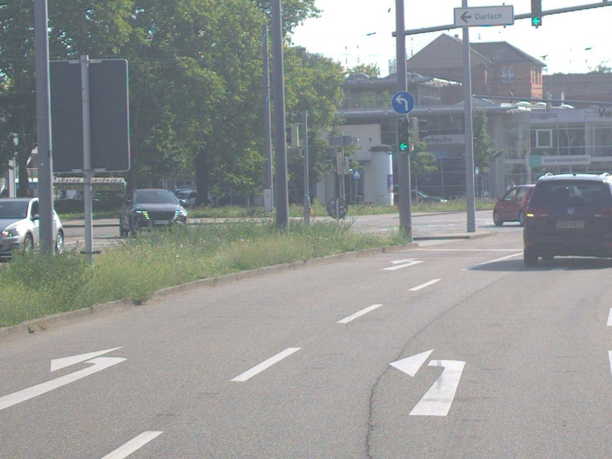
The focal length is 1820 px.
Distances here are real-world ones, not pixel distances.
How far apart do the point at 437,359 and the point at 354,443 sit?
5.27 m

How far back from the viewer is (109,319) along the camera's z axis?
20.5 m

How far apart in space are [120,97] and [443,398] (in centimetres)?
1409

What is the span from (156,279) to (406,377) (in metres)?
8.91

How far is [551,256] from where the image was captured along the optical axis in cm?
3342

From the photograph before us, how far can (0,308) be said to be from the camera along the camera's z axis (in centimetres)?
1811

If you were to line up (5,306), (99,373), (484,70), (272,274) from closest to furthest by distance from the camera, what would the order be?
(99,373) < (5,306) < (272,274) < (484,70)

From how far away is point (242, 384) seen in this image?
1404 centimetres

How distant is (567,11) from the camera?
44.8 m

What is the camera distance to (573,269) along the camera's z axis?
31447 millimetres

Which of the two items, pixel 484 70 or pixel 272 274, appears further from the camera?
pixel 484 70

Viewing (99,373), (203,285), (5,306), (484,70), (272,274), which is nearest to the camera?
(99,373)

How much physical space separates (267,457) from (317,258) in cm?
2236

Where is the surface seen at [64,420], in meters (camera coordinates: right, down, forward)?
(-1.57, 1.23, 11.86)

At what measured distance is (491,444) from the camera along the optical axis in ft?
35.4

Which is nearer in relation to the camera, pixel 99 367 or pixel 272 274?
pixel 99 367

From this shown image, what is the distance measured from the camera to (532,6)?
146 feet

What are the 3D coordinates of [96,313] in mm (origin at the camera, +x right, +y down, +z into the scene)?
(-2372, 946, 20676)

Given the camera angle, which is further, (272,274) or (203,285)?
(272,274)

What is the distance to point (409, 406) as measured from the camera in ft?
41.7

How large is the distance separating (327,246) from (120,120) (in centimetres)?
860

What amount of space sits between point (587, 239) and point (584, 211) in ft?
1.62

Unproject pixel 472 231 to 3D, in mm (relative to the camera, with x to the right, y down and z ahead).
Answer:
(4584, 51, 49708)
